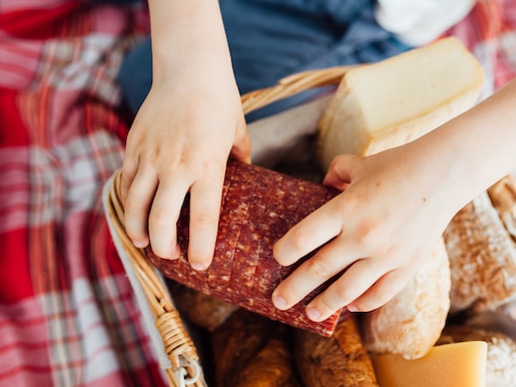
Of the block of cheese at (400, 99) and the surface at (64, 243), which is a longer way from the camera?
It's the surface at (64, 243).
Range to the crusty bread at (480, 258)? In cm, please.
It's 55.4 cm away.
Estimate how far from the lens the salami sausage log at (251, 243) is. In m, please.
It's about 0.473 m away.
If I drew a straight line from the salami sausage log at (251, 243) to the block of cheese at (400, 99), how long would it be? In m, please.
roughly 0.158 m
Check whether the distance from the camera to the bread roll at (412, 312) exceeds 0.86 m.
No.
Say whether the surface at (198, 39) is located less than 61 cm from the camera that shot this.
Yes.
